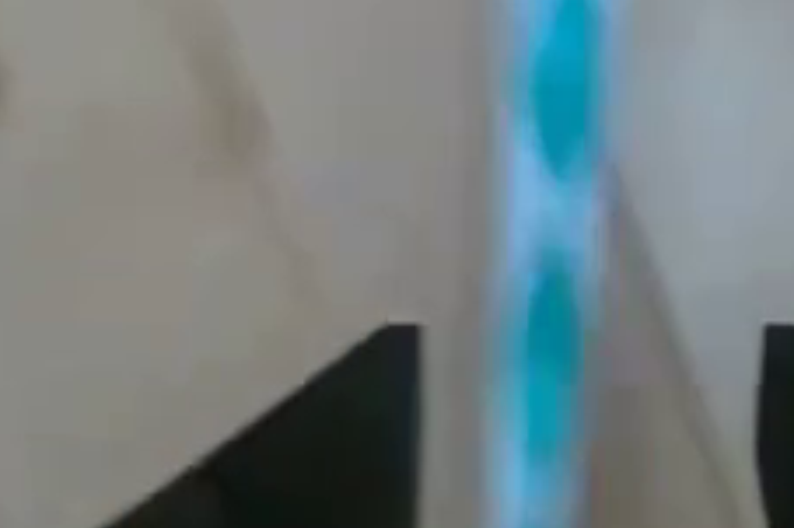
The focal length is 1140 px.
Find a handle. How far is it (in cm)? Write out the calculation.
Pixel: (547, 211)
Opposite edges: (490, 307), (591, 313)
Apparent span = sqrt((591 - 490)**2 + (313 - 307)**2) = 101 px
Real span ~ 1.3 cm
Depth = focal length * real span / apparent span = 1140 * 1.3 / 101 = 14.7 cm
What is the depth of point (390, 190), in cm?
14.6
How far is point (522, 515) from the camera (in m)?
0.140
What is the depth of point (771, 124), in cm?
14.8
